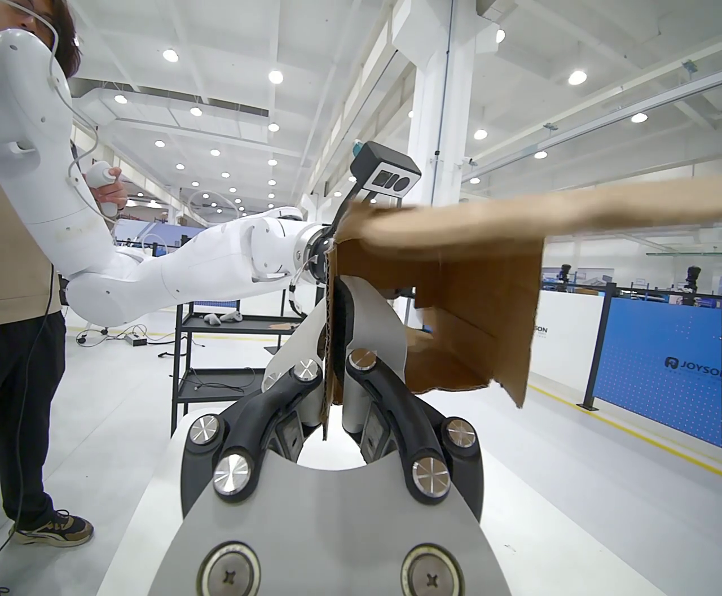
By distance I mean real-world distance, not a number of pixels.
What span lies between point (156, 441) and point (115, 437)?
0.208 m

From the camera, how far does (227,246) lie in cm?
38.5

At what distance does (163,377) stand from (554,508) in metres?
2.454

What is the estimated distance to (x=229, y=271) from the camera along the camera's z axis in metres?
0.389

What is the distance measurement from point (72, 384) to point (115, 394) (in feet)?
1.177

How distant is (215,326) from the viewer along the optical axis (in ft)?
4.160

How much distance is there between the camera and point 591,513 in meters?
1.173

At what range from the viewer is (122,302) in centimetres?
42.1

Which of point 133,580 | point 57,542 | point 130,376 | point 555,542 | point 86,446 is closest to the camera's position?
point 133,580

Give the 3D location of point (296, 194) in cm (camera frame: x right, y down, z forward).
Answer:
(-82.0, -206.2, 549.7)

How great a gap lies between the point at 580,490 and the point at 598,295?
73.08 inches

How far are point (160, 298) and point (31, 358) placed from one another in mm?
489

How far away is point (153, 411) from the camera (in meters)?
1.680

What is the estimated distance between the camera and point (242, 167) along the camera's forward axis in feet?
17.076

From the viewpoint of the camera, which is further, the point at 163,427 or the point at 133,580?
the point at 163,427

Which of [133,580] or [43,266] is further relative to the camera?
[43,266]

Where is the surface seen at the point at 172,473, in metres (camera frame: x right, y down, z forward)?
(-0.237, 0.257, 0.397)

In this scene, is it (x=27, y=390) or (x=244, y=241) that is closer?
(x=244, y=241)

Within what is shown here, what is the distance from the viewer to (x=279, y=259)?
0.364 m

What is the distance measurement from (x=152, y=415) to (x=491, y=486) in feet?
6.131

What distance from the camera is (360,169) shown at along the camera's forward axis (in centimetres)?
26.4

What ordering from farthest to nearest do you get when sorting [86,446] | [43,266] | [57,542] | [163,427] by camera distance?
[163,427], [86,446], [57,542], [43,266]

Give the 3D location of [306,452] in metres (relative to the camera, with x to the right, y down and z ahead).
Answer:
(-0.051, 0.271, 0.474)
